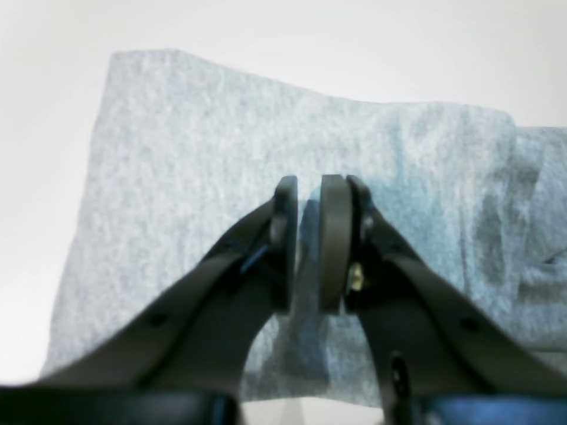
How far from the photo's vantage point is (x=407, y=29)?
0.211 meters

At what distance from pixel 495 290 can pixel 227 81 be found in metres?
0.177

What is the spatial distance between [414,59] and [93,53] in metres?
0.191

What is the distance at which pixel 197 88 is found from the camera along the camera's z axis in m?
0.182

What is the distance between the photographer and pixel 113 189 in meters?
0.165

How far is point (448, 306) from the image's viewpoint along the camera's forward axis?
6.2 cm

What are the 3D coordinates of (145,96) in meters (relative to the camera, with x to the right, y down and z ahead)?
(-0.072, -0.061, 0.179)

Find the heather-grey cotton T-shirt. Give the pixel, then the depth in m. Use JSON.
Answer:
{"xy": [269, 177], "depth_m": 0.168}

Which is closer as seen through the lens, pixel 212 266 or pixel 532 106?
pixel 212 266

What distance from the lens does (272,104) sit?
0.181 metres

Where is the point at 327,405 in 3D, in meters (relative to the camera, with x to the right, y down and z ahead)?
(0.020, 0.087, 0.142)

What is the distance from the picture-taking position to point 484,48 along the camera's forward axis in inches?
8.35

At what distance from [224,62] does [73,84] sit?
0.079 metres

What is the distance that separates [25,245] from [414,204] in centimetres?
18.3

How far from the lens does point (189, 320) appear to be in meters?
0.063

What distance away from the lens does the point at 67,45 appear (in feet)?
0.613

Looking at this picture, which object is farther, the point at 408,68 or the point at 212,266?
the point at 408,68

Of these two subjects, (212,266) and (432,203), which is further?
(432,203)
